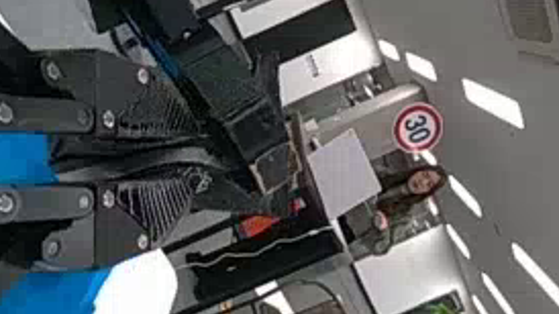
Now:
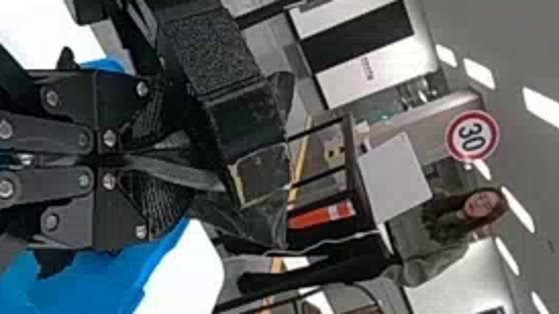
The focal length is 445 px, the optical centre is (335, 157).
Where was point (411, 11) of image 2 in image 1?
[352, 7]
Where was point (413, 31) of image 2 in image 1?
[355, 27]
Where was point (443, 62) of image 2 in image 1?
[386, 56]
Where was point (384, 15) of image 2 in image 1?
[326, 12]
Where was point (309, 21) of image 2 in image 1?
[250, 20]
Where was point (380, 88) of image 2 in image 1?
[327, 84]
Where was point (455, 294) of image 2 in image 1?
[412, 283]
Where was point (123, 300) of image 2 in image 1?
out of view
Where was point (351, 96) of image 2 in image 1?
[299, 94]
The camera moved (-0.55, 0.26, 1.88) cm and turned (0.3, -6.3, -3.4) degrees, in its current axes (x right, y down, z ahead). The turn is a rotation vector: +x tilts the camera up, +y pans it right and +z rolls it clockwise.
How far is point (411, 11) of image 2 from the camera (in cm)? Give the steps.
Same point in image 1: (352, 7)
Lens distortion: small
With the camera's turn undone = (352, 7) rotated by (-0.3, 6.3, 3.4) degrees = (410, 11)
Shift in x = 410 - 411 = -1 px, too small to triangulate
Depth ≈ 762.3 cm
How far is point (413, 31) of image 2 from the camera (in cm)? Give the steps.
Same point in image 1: (355, 27)
Lens distortion: small
With the camera's turn undone = (355, 27) rotated by (-0.3, 6.3, 3.4) degrees = (412, 31)
Shift in x = 412 - 413 = -1 px, too small to triangulate
Depth ≈ 769.5 cm
